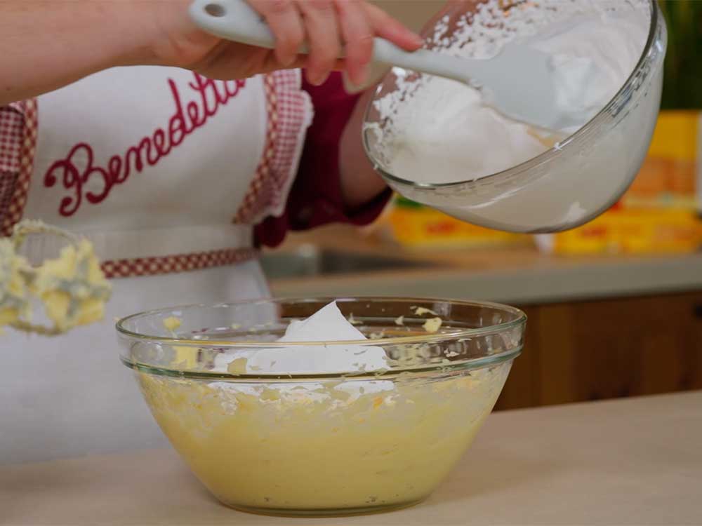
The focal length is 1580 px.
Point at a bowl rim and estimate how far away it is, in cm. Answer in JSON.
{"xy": [323, 344], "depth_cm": 94.2}
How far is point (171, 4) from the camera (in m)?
1.022
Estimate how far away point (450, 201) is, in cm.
108.3
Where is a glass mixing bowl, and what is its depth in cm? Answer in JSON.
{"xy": [324, 404], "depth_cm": 95.4}
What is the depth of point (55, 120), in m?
1.269
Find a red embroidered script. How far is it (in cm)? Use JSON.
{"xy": [142, 150], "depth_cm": 131.0}
